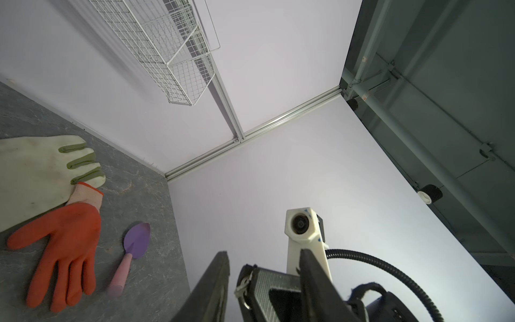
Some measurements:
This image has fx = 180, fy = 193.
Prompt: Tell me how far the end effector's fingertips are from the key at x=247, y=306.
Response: approximately 33 mm

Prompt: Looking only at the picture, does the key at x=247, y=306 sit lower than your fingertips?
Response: yes

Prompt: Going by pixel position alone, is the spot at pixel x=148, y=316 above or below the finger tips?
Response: below

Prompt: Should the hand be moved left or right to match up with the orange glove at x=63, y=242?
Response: left

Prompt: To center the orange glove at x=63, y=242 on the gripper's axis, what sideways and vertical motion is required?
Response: left 340 mm and down 175 mm

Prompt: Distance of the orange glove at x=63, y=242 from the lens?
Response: approximately 314 mm

